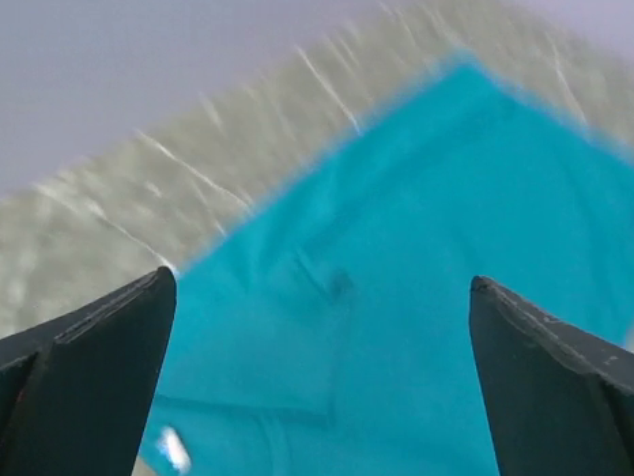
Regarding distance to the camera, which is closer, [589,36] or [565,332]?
[565,332]

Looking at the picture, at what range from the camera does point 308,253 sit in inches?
20.37

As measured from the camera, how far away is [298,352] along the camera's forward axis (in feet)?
1.49

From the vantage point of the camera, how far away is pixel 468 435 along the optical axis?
0.41 metres

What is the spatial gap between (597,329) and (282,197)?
12.94 inches

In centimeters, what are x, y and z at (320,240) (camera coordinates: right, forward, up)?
(0.4, 52.7, -0.2)

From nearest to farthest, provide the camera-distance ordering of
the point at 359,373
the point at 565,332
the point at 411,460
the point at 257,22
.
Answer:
the point at 565,332
the point at 411,460
the point at 359,373
the point at 257,22

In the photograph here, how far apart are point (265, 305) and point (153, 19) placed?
318 millimetres

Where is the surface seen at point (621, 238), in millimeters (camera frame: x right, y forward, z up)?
(313, 531, -1)

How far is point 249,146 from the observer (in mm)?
608

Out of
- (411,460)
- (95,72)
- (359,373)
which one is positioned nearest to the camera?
(411,460)

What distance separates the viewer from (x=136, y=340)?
0.13 meters

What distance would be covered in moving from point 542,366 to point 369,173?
19.52 inches

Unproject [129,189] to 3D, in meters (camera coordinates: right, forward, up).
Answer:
(-0.196, 0.567, 0.051)

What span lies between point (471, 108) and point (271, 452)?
463 millimetres

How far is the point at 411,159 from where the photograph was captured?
0.59 metres

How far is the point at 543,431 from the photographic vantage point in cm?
9.3

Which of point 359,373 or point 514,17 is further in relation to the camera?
point 514,17

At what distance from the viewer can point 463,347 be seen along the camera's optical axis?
460 millimetres

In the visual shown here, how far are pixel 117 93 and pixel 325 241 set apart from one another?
27.7 cm

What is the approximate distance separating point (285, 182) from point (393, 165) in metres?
0.12

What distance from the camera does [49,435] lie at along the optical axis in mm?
90

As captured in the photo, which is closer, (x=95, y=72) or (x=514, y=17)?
(x=95, y=72)
